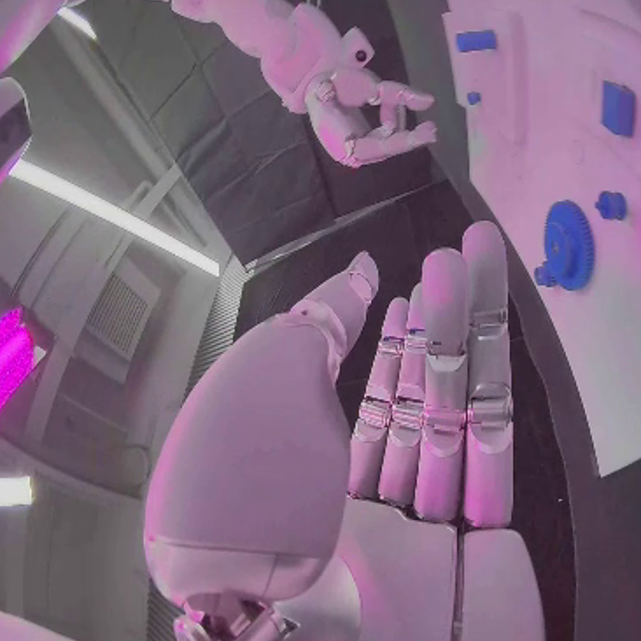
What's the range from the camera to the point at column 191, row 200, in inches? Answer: 94.1
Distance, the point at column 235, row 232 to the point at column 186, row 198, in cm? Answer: 163.9
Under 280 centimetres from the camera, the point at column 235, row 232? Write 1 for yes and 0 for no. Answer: 1
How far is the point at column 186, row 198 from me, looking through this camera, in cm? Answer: 240.6
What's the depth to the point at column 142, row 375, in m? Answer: 1.508
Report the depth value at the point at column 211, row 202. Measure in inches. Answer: 47.4
